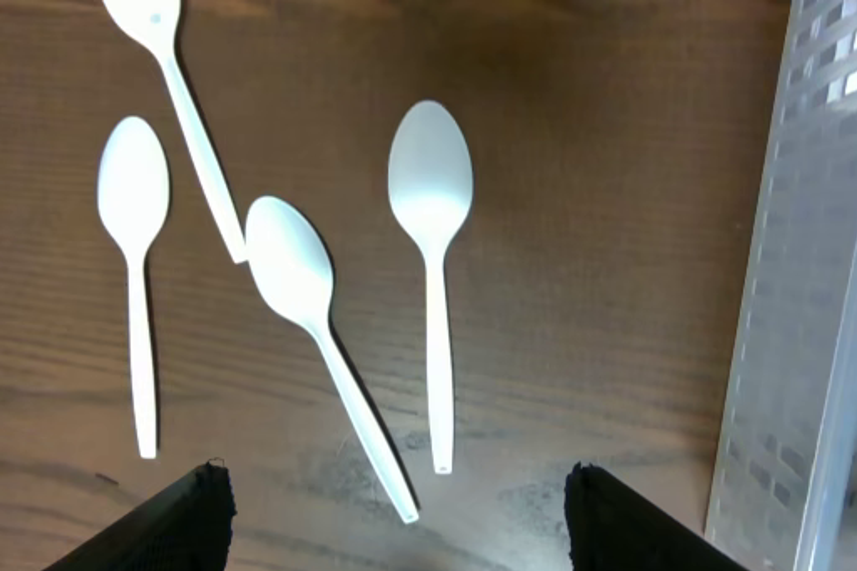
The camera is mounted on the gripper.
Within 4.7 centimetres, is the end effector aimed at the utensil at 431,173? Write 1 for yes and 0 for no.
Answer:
1
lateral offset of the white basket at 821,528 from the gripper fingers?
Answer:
right: 0.123 metres
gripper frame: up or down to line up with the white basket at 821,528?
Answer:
down
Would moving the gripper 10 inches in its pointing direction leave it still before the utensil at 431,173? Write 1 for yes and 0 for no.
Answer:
0
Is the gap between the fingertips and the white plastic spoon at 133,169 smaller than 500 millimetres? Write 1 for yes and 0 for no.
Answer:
1
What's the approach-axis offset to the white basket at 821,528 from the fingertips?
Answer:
~0.039 metres
